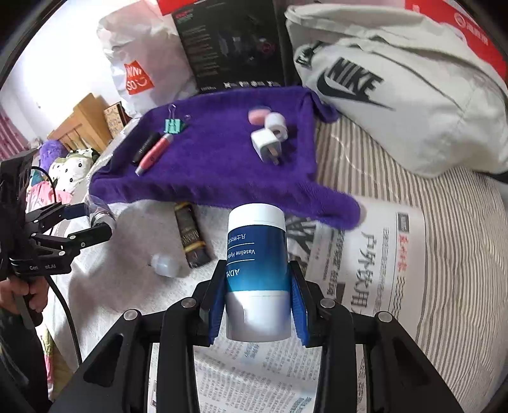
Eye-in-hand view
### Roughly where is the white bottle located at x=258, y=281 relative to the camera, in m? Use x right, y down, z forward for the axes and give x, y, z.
(0.000, 0.033, 0.095)

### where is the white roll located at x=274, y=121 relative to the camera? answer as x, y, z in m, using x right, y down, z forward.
(0.020, -0.119, 0.224)

